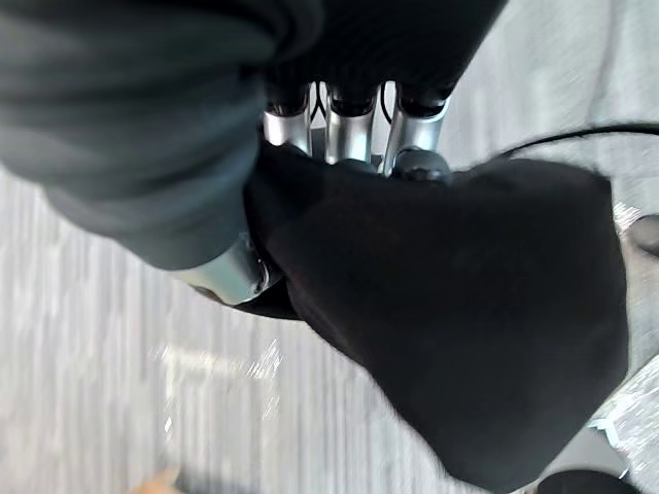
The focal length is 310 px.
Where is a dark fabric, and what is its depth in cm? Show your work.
Location: (475, 292)
Opposite edges: (299, 314), (626, 331)
Size in pixels = √((626 − 299)² + (331 − 314)²) = 327 px
True size ≈ 9.4 cm
Depth = focal length × true size / size in pixels = 310 × 9.4 / 327 = 8.9 cm
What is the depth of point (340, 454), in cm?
74.1
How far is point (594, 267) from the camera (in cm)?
8.3
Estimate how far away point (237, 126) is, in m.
0.060
